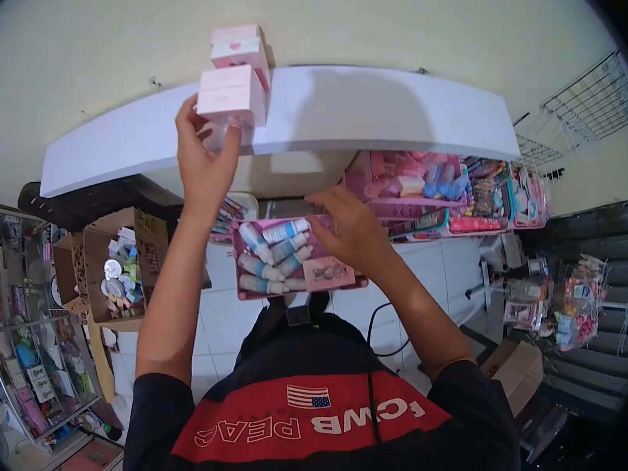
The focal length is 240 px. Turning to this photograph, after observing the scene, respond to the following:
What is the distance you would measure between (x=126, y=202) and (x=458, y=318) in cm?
196.7

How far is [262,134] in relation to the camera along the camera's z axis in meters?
0.340

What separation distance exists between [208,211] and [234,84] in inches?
6.29

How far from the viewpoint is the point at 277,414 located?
0.723 feet

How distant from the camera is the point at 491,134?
33.7 cm

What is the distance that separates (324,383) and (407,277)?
186mm

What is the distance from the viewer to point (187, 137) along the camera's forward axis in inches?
9.74

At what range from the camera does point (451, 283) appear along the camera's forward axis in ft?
4.783

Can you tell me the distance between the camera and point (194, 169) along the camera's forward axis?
26.0 centimetres

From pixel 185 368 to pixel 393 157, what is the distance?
62.7cm

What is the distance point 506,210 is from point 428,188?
0.556m

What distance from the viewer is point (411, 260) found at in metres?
1.571

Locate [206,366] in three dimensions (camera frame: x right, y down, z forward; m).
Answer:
(-0.629, 0.794, 1.196)

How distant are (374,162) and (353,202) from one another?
283mm

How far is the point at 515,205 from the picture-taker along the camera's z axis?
774 millimetres

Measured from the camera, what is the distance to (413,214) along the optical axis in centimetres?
86.9

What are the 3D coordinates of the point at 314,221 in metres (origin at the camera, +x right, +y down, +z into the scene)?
(0.001, -0.020, 0.350)

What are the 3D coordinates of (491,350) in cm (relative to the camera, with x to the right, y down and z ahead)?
(102.9, 65.5, 98.4)
